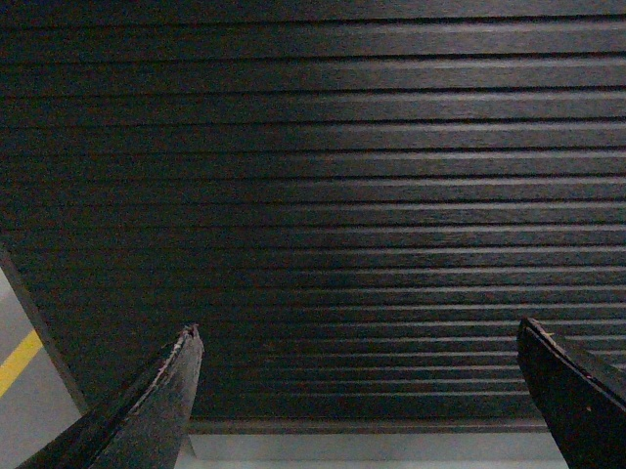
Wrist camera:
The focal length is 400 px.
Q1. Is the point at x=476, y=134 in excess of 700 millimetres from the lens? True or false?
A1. False.

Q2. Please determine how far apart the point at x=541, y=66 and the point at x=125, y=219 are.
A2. I get 361 millimetres.

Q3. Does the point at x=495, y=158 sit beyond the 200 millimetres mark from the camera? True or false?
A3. True.

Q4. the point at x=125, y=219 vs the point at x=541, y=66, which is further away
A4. The point at x=125, y=219 sits farther back.

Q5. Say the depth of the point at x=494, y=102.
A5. 298 millimetres, roughly.

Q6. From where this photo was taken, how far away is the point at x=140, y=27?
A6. Close to 276 millimetres.

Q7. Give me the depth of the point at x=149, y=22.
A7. Somewhere near 274 millimetres.

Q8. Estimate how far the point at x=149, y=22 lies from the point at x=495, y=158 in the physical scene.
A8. roughly 280 millimetres

